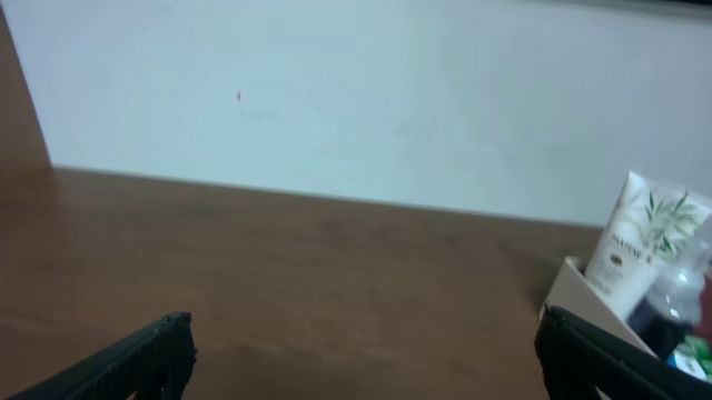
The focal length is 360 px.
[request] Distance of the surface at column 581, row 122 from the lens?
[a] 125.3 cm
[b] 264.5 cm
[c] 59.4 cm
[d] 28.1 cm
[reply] [c] 59.4 cm
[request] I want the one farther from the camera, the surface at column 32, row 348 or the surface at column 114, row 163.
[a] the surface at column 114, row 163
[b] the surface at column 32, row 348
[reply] [a] the surface at column 114, row 163
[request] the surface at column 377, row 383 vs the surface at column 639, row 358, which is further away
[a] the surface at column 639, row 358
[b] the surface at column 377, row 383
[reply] [b] the surface at column 377, row 383
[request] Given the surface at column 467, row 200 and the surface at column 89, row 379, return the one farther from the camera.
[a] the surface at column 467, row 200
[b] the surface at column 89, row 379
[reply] [a] the surface at column 467, row 200
